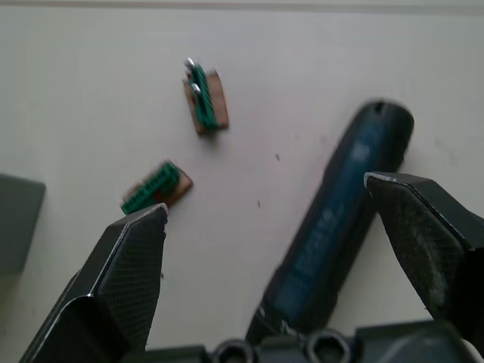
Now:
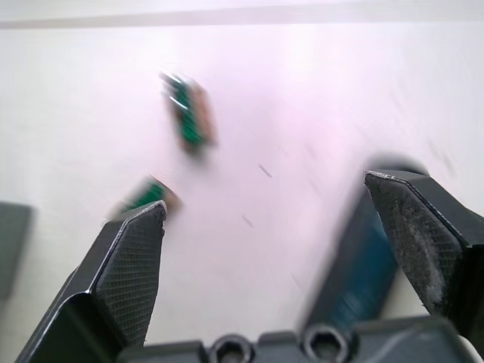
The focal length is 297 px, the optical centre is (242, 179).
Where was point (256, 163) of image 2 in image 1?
[268, 149]
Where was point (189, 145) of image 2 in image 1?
[203, 130]
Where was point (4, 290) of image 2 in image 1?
[17, 265]
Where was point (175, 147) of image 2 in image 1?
[189, 132]
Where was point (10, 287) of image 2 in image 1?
[23, 263]
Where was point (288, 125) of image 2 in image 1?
[299, 114]
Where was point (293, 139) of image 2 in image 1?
[303, 127]
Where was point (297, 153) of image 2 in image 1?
[307, 140]
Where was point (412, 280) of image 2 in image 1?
on the gripper
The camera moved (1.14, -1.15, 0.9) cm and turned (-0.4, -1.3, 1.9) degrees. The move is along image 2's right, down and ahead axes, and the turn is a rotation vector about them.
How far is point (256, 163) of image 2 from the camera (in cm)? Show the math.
Match in image 1: (268, 149)
Lens distortion: small
Without the rotation = (268, 149) rotated by (0.4, 1.3, -1.9) degrees = (274, 146)
Shift in x = 274 - 256 = 18 px
Pixels from centre = 274 - 242 = 32 px
Depth = (focal length * move right - pixels from centre * move ahead) / shift = (297 * 1.14 - 32 * 0.9) / 18 = (338.58 - 28.8) / 18 = 309.78 / 18 = 17.2 cm
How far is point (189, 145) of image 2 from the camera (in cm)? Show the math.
Match in image 1: (203, 130)
Lens distortion: small
Without the rotation = (203, 130) rotated by (0.4, 1.3, -1.9) degrees = (208, 129)
Shift in x = 208 - 189 = 19 px
Pixels from centre = 208 - 242 = -34 px
Depth = (focal length * move right - pixels from centre * move ahead) / shift = (297 * 1.14 - (-34) * 0.9) / 19 = (338.58 - (-30.6)) / 19 = 369.18 / 19 = 19.4 cm
